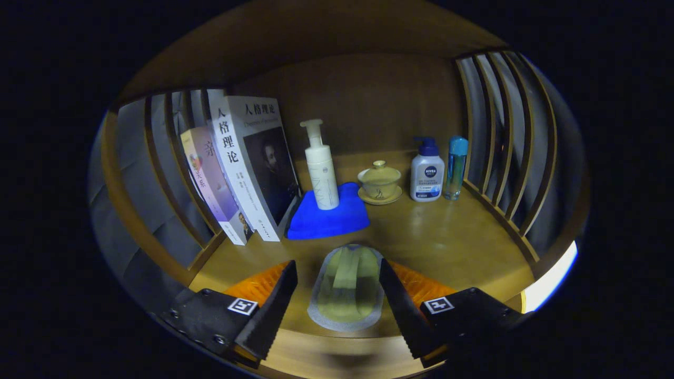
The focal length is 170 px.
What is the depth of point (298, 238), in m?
0.26
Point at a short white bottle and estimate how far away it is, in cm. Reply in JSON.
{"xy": [426, 171], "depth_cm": 27.0}
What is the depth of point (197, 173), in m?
0.18
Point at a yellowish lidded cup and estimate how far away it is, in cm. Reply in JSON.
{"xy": [379, 180], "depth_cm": 29.2}
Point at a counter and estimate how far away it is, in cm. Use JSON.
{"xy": [447, 237], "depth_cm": 21.6}
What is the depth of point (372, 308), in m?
0.12
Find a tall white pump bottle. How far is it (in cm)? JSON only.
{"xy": [321, 171], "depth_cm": 27.7}
